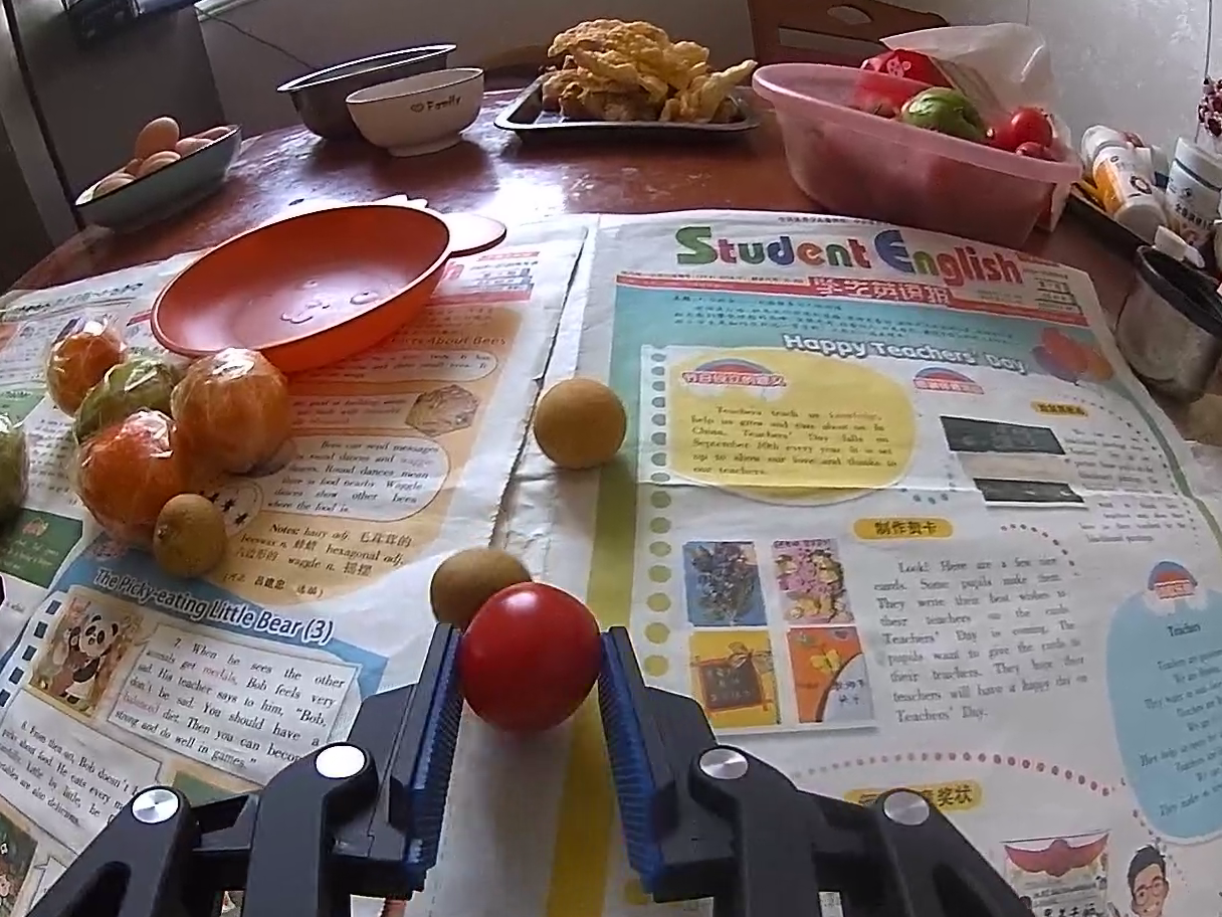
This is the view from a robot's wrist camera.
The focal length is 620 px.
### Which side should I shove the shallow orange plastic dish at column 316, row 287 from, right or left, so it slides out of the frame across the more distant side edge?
Left.

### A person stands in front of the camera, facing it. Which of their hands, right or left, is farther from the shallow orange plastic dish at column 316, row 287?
Left.

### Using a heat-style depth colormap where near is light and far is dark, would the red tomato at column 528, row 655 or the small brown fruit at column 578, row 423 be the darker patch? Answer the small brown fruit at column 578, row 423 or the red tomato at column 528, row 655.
The small brown fruit.

